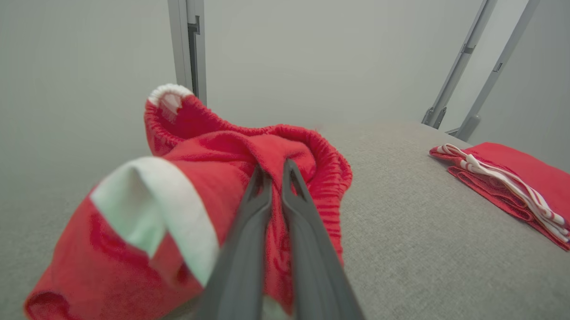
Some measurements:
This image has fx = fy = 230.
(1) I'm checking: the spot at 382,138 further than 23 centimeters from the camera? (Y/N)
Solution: Y
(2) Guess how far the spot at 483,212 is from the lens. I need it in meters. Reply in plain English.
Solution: The estimated depth of the spot at 483,212 from the camera is 0.27 meters.
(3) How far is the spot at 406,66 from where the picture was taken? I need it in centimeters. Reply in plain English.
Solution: Seen from the camera, the spot at 406,66 lies at a depth of 84 centimeters.
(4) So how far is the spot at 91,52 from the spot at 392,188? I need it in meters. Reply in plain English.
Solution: In the real scene, the spot at 91,52 and the spot at 392,188 are separated by 0.52 meters, point to point.
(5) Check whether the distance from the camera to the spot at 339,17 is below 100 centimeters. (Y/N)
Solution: Y
